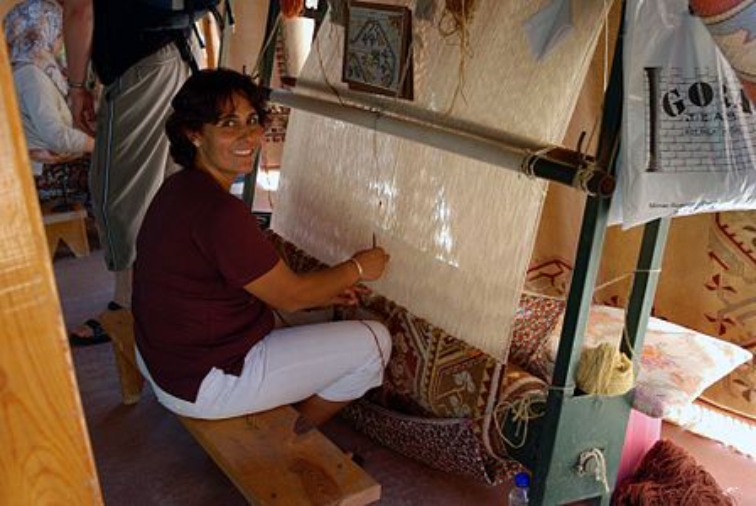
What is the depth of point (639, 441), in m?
1.95
